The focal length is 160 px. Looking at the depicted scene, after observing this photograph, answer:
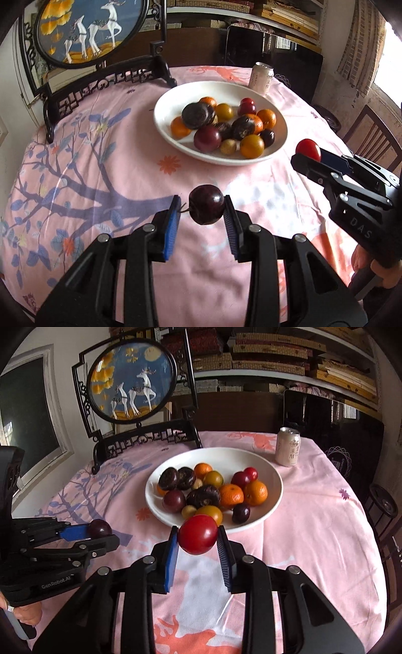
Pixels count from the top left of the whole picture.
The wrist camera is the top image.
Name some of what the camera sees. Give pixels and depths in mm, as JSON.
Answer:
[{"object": "white bowl", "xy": [170, 100], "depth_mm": 300}, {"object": "tomato", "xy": [308, 149], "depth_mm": 124}, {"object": "drink can", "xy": [262, 77], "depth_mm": 363}, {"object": "dark purple plum", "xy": [206, 208], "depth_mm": 101}]

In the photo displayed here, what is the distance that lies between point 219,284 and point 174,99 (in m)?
0.330

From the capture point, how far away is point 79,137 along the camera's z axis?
0.834ft

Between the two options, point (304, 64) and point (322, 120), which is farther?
point (304, 64)

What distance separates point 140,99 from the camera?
0.340 meters

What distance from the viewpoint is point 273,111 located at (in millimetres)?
304

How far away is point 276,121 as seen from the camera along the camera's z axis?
0.269 meters

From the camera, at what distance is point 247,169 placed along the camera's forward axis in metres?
0.231

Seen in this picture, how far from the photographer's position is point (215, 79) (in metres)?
0.456

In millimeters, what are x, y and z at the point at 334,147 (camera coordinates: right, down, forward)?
(335, -30, 282)

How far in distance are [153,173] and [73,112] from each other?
0.347 metres

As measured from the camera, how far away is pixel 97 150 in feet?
0.772

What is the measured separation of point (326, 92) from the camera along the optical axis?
1.005 metres

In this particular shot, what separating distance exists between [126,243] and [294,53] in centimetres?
223.1

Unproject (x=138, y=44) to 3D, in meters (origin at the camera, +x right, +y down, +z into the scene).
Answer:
(-0.434, -0.796, 0.784)

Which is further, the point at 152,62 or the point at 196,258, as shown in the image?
the point at 152,62

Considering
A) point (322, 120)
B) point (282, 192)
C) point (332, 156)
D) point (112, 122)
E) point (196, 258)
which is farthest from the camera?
point (322, 120)

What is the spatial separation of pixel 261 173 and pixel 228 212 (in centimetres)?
15.2
